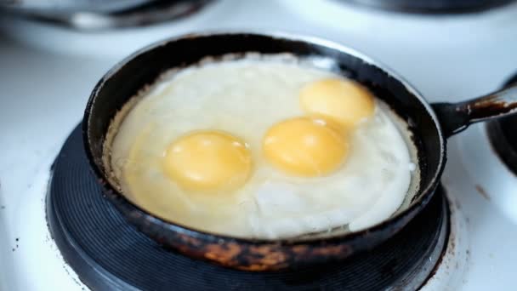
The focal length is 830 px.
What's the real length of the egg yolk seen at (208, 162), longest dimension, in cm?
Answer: around 4.0 centimetres
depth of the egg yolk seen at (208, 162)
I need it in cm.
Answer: around 37.5 centimetres
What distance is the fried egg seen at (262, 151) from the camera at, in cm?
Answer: around 39.6 centimetres
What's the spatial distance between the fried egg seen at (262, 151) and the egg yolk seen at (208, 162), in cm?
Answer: around 3.2 centimetres
